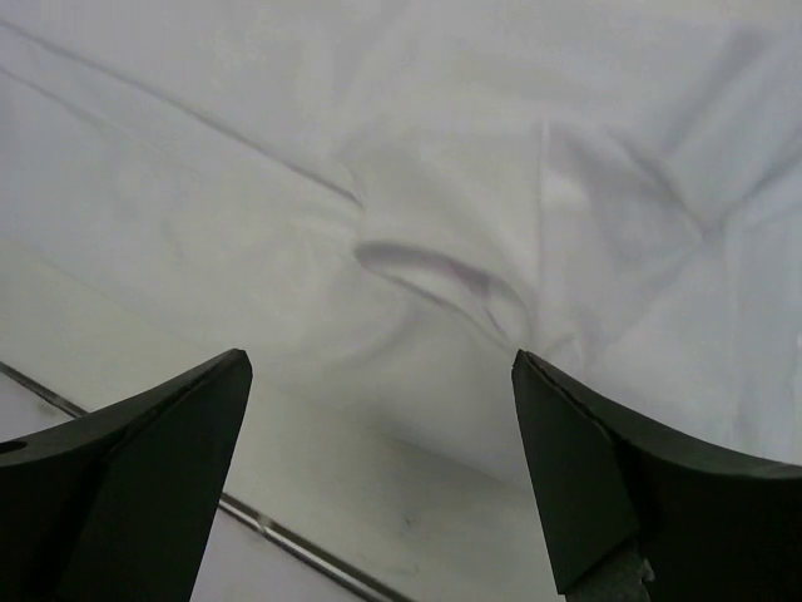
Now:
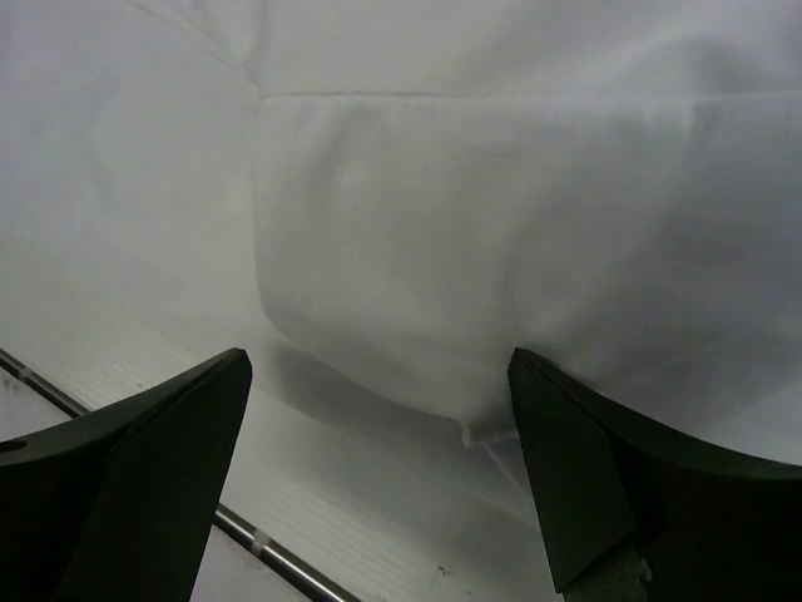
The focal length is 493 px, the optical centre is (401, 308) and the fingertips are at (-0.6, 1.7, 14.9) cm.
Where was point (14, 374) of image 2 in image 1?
[48, 401]
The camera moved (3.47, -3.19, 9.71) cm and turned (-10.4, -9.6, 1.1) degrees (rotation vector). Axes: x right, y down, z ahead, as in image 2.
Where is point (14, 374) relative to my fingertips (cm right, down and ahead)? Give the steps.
Match in image 1: (48, 401)
Lens distortion: small
With the camera's turn undone = (48, 401) rotated by (10.4, 9.6, -1.1) degrees = (166, 311)
Parallax in x = 166 - 14 = 152 px
Pixels from centre = 166 - 401 = -235 px
Depth = (focal length · move right - pixels from centre · move ahead) / parallax = (493 · 3.47 - (-235) · 9.71) / 152 = (1710.71 - (-2281.85)) / 152 = 3992.56 / 152 = 26.3 cm
Right of the camera ≈ -21.0 cm
Down from the camera ≈ 3.6 cm
Offset = (right, down, depth) - fingertips = (-21.0, 3.6, 26.3) - (-0.6, 1.7, 14.9) = (-20.4, 1.9, 11.4) cm
Between the fingers? no
